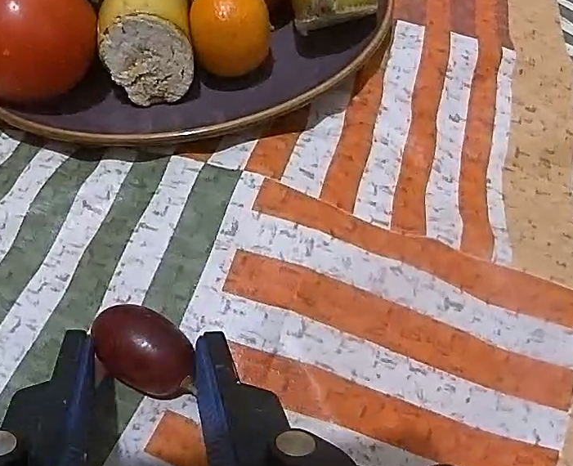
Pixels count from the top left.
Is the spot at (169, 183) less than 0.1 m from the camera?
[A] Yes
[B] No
[B]
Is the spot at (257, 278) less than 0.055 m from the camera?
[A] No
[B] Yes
[A]
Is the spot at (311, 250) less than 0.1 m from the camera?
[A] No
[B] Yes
[A]
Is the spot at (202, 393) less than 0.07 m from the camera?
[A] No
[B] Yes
[A]
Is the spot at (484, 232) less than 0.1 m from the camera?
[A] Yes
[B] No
[B]
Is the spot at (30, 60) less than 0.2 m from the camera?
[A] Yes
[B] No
[A]
